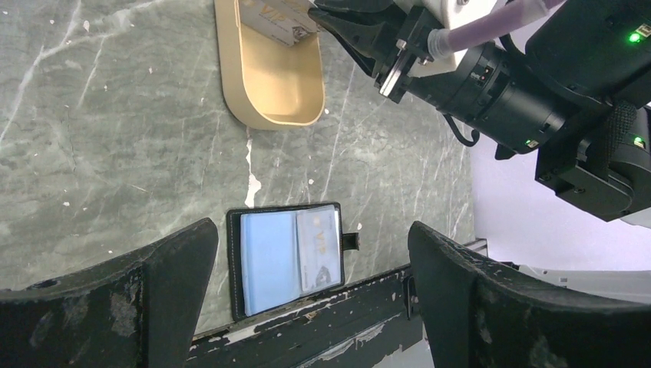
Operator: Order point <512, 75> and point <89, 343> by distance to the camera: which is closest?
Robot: Should be point <89, 343>.
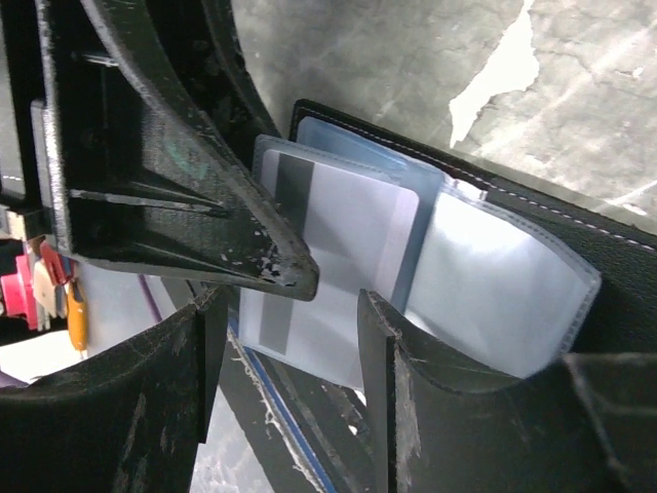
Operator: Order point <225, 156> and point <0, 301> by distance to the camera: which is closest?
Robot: Should be point <225, 156>.
